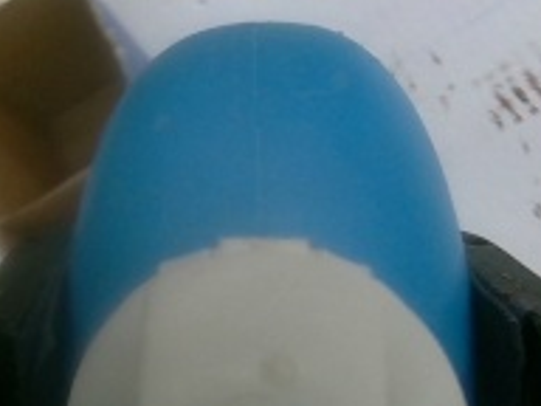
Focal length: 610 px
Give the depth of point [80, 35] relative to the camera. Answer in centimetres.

37.0 cm

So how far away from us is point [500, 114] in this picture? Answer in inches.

17.4 in

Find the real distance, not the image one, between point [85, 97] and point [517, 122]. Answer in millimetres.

306 mm

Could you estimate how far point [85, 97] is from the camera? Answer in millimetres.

456 mm

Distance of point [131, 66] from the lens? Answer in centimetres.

31.4 cm

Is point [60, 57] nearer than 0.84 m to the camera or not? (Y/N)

Y

